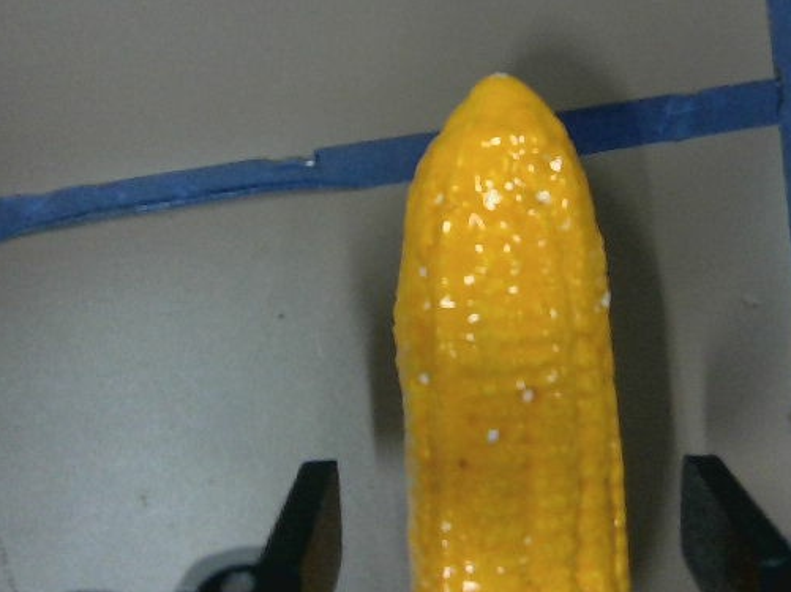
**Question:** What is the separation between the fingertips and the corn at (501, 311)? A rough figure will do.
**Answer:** 2 in in a straight line.

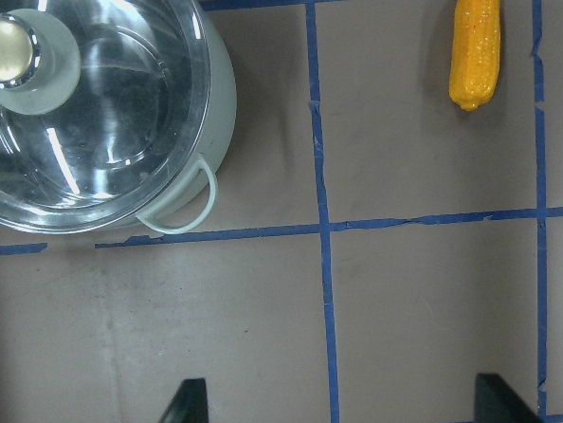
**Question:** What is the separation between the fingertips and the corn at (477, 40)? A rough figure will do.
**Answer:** 15 in in a straight line.

